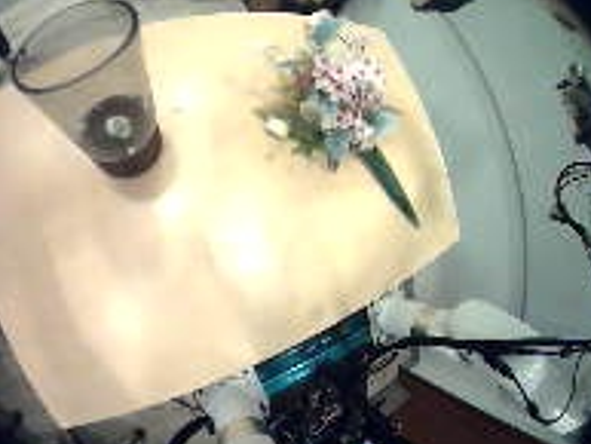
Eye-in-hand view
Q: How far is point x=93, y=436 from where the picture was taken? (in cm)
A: 60.9
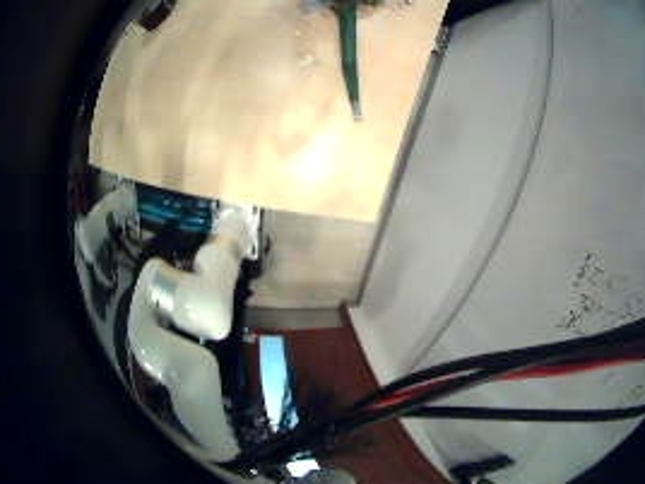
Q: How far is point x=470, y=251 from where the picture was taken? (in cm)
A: 59.3
